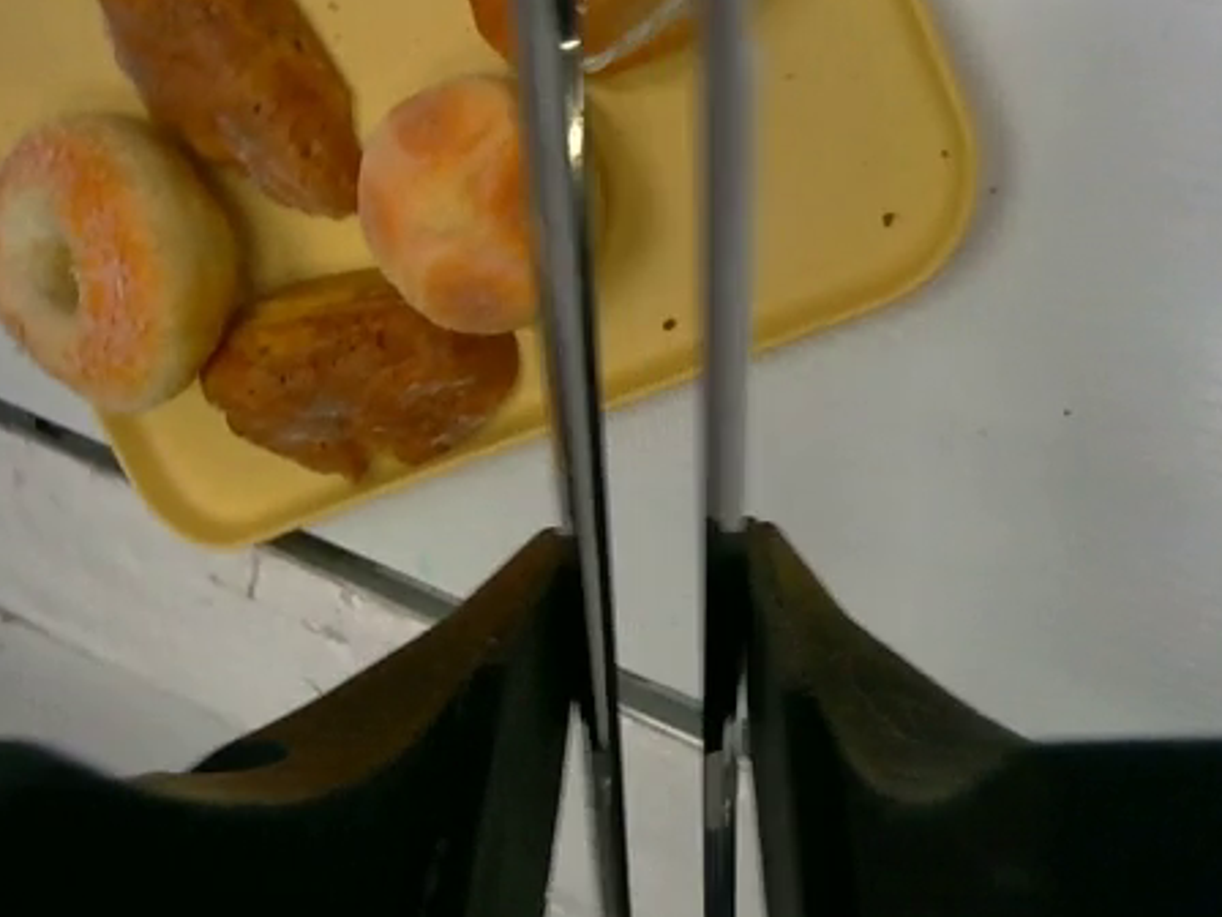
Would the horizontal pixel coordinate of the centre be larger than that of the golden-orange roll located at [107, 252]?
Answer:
Yes
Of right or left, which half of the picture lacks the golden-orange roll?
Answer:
Right
